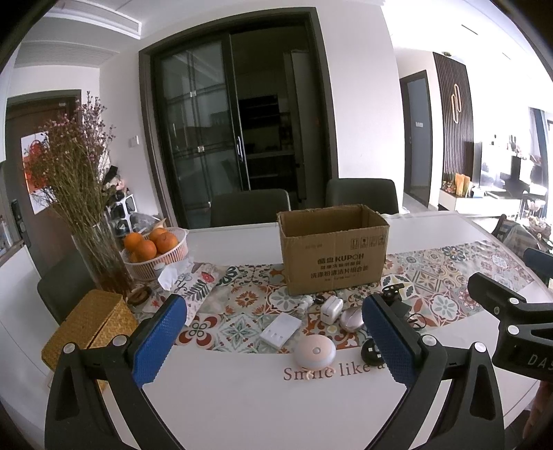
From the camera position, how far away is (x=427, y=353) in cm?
5.4

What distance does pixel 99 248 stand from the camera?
0.408 m

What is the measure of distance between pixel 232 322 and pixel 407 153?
4.087 m

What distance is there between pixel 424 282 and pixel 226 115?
1.713 meters

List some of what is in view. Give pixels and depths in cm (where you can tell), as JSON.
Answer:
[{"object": "woven yellow box", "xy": [93, 322]}, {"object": "white flat box", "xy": [281, 329], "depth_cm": 37.5}, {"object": "silver oval case", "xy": [352, 318], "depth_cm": 35.7}, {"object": "open cardboard box", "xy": [334, 253], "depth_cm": 42.0}, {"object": "white charger cube", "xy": [331, 309], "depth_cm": 36.9}, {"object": "tissue pouch", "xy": [194, 280], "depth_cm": 47.1}]

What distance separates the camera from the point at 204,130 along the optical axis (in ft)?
5.140

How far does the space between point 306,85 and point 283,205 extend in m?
1.262

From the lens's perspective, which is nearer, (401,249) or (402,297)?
(402,297)

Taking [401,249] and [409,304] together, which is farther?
[401,249]

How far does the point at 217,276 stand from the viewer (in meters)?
0.538

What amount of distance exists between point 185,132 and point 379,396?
1998 mm

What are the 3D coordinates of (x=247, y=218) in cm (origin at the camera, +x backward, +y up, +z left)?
(-92.1, 7.3, 11.4)

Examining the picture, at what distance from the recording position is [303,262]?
42.4 cm

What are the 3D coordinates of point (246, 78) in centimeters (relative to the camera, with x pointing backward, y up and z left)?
(-205.6, 189.6, 32.9)

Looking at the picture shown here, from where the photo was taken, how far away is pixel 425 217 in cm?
74.5

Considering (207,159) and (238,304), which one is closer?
(238,304)

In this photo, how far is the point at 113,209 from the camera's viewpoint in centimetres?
157.6

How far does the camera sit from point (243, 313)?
442 mm
